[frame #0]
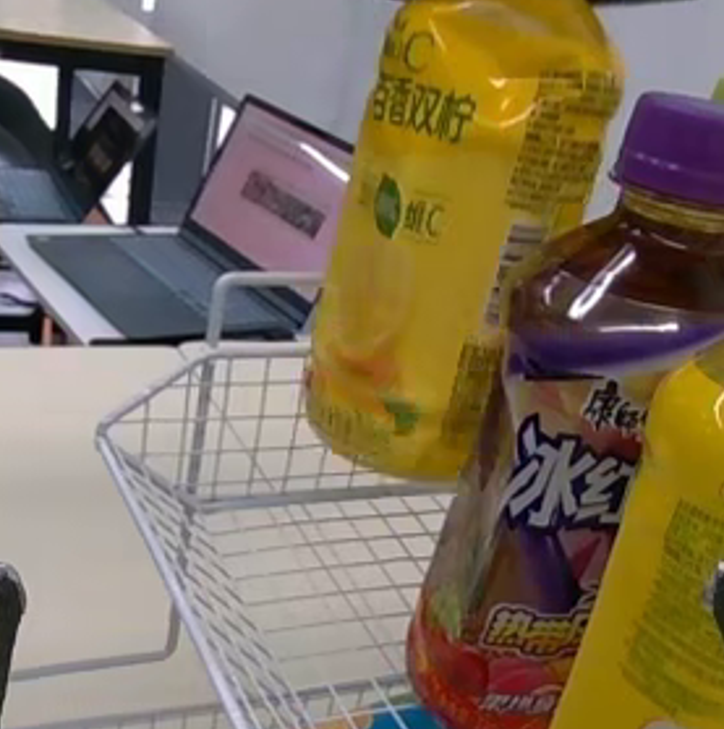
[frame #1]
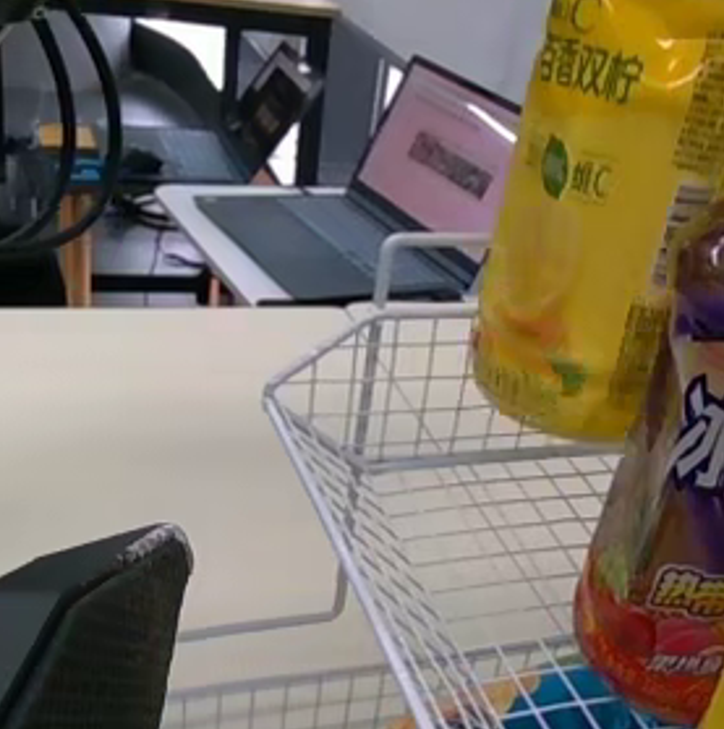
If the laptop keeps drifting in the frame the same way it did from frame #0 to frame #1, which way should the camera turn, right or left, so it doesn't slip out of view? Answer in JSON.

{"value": "right"}

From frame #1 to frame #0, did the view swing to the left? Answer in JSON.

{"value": "no"}

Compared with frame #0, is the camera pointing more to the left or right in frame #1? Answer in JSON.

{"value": "left"}

